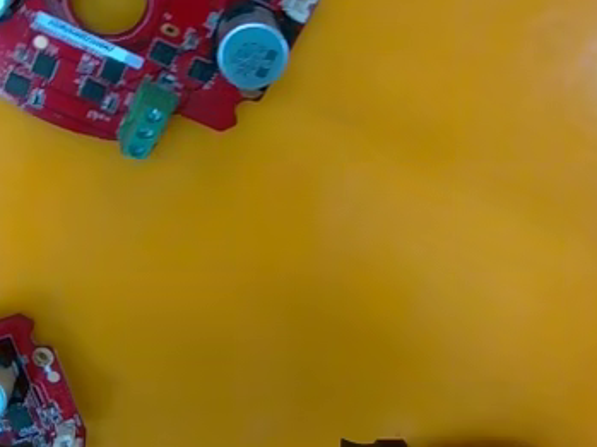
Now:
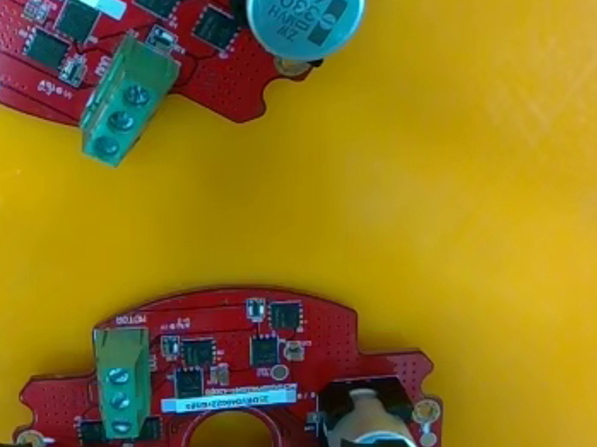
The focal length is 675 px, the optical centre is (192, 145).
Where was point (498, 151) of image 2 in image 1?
[396, 140]
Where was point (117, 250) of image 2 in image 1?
[142, 225]
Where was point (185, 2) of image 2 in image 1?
[181, 56]
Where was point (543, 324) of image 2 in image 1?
[445, 263]
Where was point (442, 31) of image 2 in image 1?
[348, 63]
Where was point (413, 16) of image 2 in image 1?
[328, 54]
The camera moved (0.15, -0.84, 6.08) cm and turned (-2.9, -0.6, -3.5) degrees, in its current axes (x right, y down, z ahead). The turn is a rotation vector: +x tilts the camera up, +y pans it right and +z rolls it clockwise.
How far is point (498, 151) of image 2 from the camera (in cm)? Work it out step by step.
Same point in image 1: (396, 140)
Lens distortion: small
Corrected for the turn = (396, 140) rotated by (2.9, 0.6, 3.5) degrees = (405, 118)
Parallax in x = 405 - 498 = -93 px
Pixels from centre = 405 - 192 = 213 px
Depth = (focal length * move right - pixels from centre * move ahead) / parallax = (675 * 0.15 - 213 * 6.08) / (-93) = (101.25 - 1295.04) / (-93) = -1193.79 / (-93) = 12.8 cm
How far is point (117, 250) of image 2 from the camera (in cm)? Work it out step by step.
Same point in image 1: (142, 225)
Lens distortion: small
Corrected for the turn = (142, 225) rotated by (2.9, 0.6, 3.5) degrees = (146, 188)
Parallax in y = 188 - 250 = -62 px
Pixels from centre = 188 - 145 = 43 px
Depth = (focal length * move down - pixels from centre * move ahead) / parallax = (675 * (-0.84) - 43 * 6.08) / (-62) = (-567 - 261.44) / (-62) = -828.44 / (-62) = 13.4 cm
